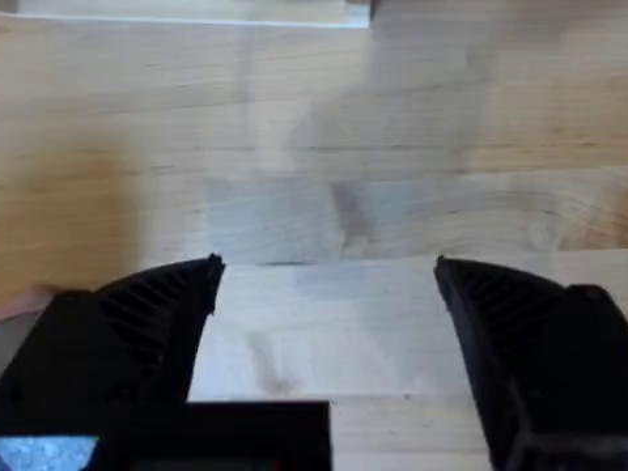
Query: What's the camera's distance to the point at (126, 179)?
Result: about 27.5 centimeters
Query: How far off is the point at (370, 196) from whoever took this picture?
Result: about 26.3 centimeters
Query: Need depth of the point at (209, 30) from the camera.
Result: about 24.3 centimeters
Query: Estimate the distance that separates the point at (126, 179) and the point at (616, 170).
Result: about 26.5 centimeters
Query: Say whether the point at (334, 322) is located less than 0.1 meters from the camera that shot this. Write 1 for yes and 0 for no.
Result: 0
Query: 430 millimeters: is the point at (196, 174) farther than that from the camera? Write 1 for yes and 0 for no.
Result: 0
